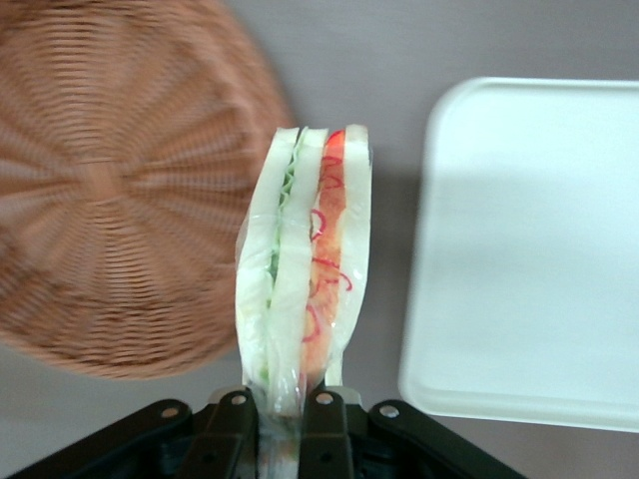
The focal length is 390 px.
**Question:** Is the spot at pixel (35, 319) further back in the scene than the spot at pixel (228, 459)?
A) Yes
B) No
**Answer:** A

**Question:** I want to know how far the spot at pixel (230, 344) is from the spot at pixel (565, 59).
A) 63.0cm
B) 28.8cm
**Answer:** B

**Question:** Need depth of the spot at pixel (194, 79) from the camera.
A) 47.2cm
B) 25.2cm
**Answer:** B

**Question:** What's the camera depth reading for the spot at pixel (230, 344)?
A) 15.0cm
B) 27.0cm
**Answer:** B

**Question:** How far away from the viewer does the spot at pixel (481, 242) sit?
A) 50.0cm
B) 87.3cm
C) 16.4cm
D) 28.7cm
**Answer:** D

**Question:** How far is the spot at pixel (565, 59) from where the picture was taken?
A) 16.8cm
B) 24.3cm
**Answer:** B

